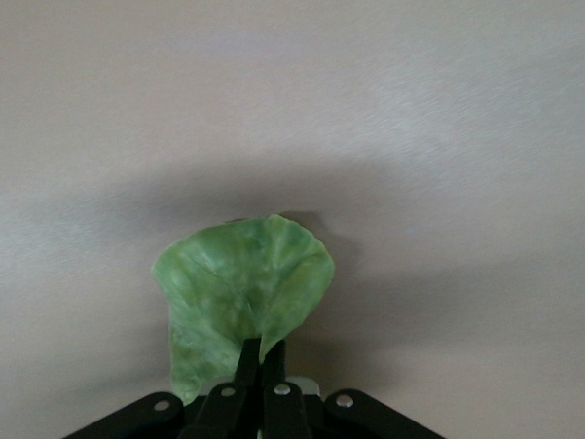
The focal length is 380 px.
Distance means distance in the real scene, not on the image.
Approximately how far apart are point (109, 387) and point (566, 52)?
252 millimetres

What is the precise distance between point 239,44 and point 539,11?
0.119 meters

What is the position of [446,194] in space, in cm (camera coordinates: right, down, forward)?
(6.4, -1.1, 15.8)

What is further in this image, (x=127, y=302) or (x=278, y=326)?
(x=127, y=302)

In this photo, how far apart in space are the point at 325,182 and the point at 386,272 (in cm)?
4.7

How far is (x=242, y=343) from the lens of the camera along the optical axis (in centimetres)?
15.7

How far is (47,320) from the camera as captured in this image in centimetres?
18.4

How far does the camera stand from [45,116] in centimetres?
16.9

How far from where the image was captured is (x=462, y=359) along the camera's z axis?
166mm

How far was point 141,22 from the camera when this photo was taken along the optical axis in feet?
0.525

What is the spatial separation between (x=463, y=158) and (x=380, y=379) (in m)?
0.105

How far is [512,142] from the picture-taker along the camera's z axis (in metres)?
0.153

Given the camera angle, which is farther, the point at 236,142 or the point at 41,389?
the point at 41,389

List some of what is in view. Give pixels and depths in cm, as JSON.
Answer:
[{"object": "leaf", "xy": [244, 288], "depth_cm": 15.6}]

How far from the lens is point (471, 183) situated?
0.513 ft

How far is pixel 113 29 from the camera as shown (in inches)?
6.36

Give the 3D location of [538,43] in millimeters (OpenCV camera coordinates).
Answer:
(96, -69, 147)

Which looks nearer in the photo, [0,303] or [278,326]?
[278,326]
